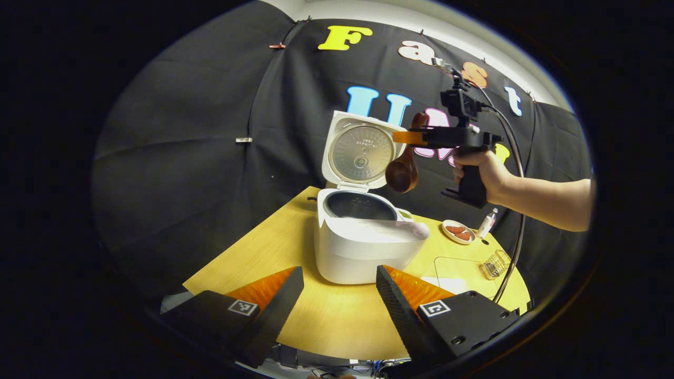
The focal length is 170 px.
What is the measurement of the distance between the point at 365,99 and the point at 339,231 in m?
0.773

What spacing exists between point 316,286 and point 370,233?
7.72 inches

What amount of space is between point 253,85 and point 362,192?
82.6cm

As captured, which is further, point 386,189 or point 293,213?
point 386,189

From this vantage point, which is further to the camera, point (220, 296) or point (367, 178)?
point (367, 178)

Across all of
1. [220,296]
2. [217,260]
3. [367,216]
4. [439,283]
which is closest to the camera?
[220,296]

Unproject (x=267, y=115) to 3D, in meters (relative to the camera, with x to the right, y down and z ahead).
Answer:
(-0.379, -0.484, 0.776)

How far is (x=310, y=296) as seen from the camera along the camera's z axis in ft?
0.961

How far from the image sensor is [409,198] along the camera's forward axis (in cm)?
87.5

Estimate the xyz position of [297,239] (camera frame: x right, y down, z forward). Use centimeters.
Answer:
(-11.7, 15.7, 47.5)

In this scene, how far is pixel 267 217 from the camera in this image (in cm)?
100.1

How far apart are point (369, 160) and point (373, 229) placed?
282 mm

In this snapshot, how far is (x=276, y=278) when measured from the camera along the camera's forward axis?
115 mm

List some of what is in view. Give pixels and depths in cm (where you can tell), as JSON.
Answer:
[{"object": "open white rice cooker", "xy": [363, 237], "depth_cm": 26.9}, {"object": "brown wooden spoon", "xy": [403, 171]}]

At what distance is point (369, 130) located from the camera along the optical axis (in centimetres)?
43.5

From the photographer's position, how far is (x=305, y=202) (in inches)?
28.46

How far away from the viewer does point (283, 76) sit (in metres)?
0.680

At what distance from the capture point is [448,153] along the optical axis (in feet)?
2.400
